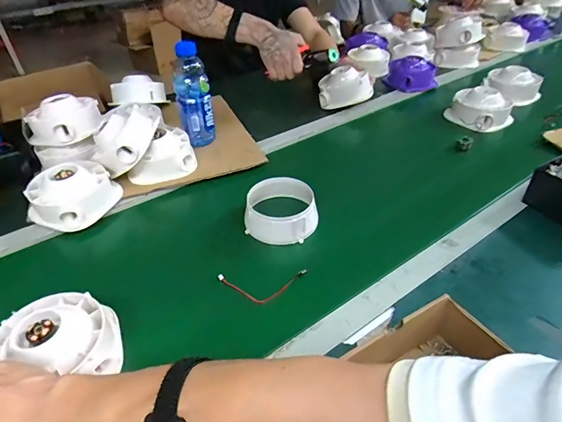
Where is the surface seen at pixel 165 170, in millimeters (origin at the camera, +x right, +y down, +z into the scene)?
(-226, -80, 725)

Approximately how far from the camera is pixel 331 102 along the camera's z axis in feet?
3.26

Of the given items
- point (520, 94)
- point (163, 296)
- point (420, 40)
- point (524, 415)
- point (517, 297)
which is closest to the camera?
point (524, 415)

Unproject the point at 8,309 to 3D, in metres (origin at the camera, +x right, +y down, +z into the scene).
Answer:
(-0.456, 0.164, 0.617)

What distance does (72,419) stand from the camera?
286mm

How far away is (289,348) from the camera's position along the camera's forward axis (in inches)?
17.92

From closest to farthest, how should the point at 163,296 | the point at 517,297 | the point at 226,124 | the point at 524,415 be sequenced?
the point at 524,415, the point at 517,297, the point at 163,296, the point at 226,124

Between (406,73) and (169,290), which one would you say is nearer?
(169,290)

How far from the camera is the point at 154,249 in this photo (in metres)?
0.77

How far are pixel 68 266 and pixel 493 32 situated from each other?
5.576 feet

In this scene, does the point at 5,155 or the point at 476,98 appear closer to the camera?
the point at 5,155

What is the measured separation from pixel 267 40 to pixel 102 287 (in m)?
0.66

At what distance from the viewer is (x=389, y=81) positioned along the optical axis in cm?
115.5

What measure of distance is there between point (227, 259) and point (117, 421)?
0.59 metres

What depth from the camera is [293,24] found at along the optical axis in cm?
146.3

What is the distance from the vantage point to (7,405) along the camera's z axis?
30.1cm

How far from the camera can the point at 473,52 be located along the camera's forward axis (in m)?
1.30

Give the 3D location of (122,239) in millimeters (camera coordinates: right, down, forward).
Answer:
(-315, 56, 733)

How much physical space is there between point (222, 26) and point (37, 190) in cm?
57.4

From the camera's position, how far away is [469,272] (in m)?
0.54

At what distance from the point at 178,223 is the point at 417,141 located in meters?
0.68

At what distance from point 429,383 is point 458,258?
1.312 feet

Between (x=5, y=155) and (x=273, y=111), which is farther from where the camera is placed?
(x=273, y=111)
